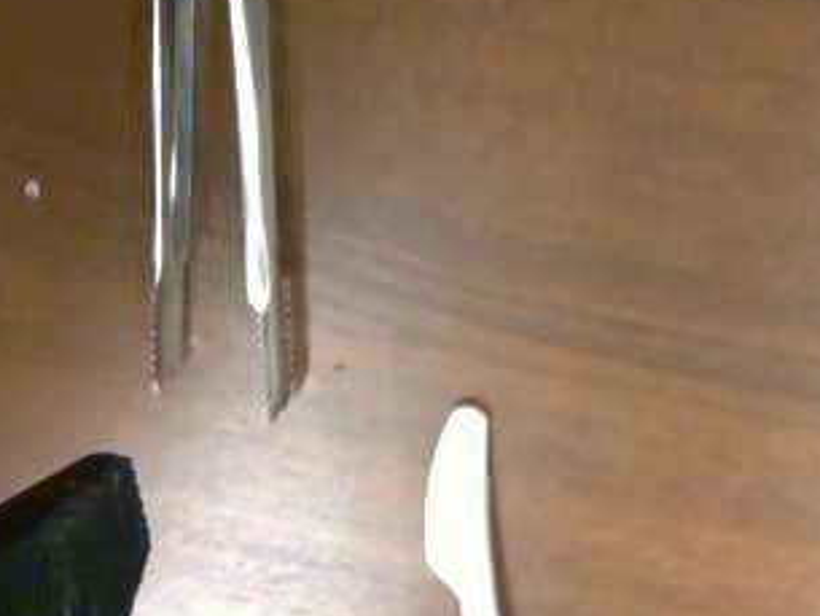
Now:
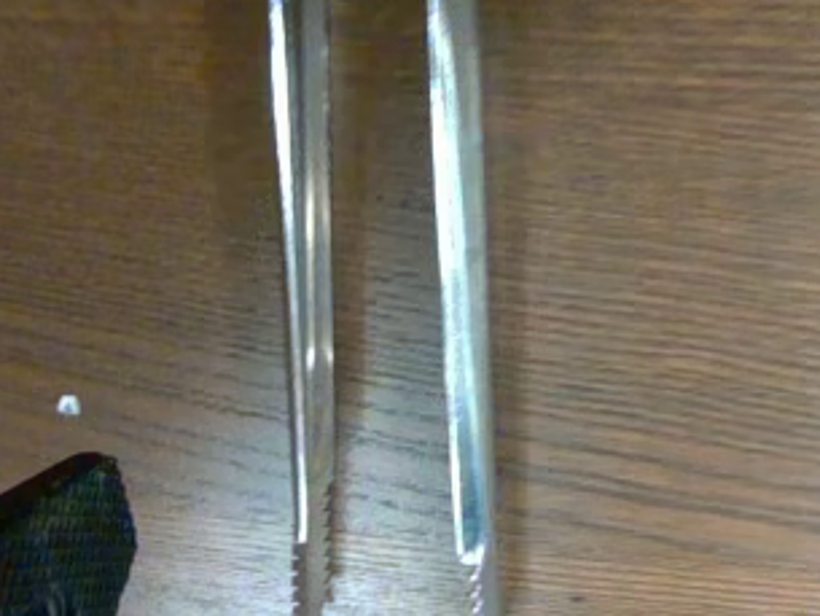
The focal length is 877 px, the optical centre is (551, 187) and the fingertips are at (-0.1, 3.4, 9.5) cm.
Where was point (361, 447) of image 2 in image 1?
[209, 237]
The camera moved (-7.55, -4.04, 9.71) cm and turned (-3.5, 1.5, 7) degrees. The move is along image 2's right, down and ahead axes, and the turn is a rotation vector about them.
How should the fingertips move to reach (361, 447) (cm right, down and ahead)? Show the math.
In image 1: (209, 237)
Lens distortion: small
With the camera's turn undone = (209, 237) rotated by (3.5, -1.5, -7) degrees = (189, 227)
Shift in y = 227 - 447 = -220 px
Pixels from centre = 227 - 187 = 40 px
Depth = (focal length · move down - pixels from centre · move ahead) / shift = (877 · (-4.04) - 40 · 9.71) / (-220) = (-3543.08 - 388.4) / (-220) = -3931.48 / (-220) = 17.9 cm
Right of the camera = (x - centre x) · depth / focal length = (361 - 551) · 17.9 / 877 = -3.9 cm
Down from the camera = (y - centre y) · depth / focal length = (447 - 187) · 17.9 / 877 = 5.3 cm
Offset = (right, down, depth) - fingertips = (-3.9, 5.3, 17.9) - (-0.1, 3.4, 9.5) = (-3.8, 1.9, 8.4) cm
Would closing now pinch that exact spot? no
